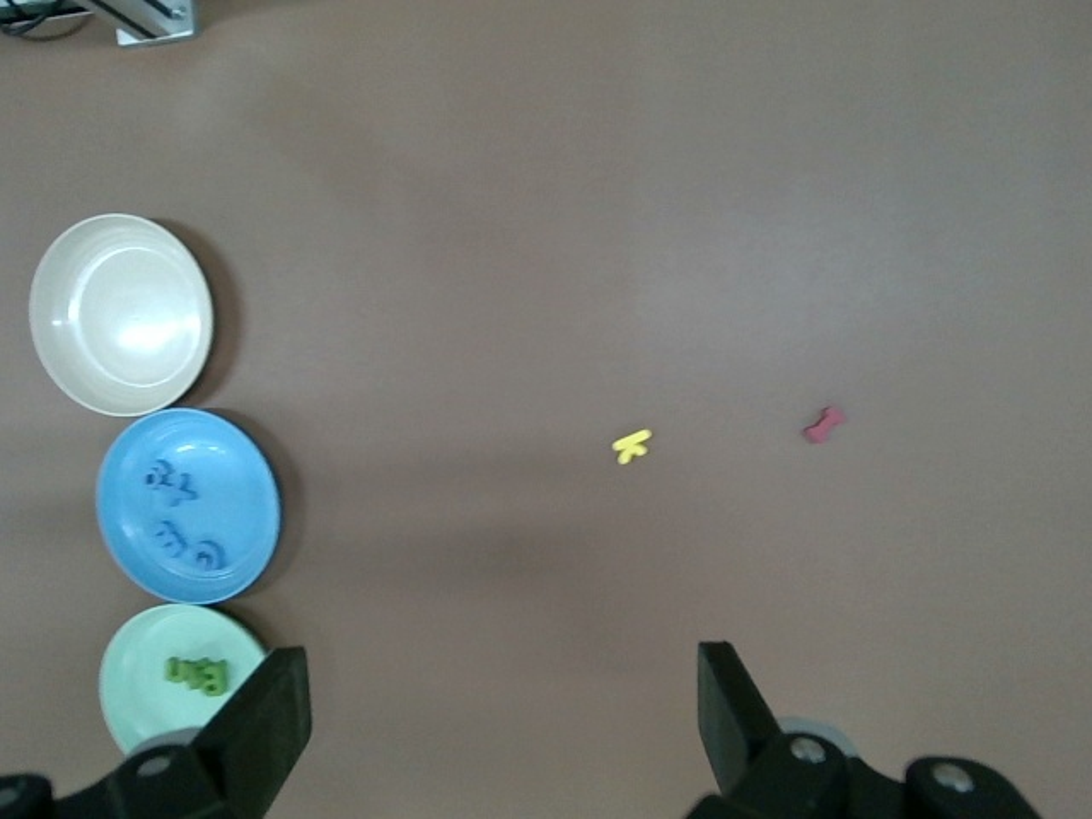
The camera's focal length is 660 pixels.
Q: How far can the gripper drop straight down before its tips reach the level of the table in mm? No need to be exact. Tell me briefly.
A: The tool tip's height over the table is 447 millimeters.
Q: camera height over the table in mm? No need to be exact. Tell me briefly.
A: The camera is 601 millimeters above the table.
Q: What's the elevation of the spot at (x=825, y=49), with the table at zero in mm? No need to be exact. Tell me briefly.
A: The spot at (x=825, y=49) is 0 millimeters above the table.
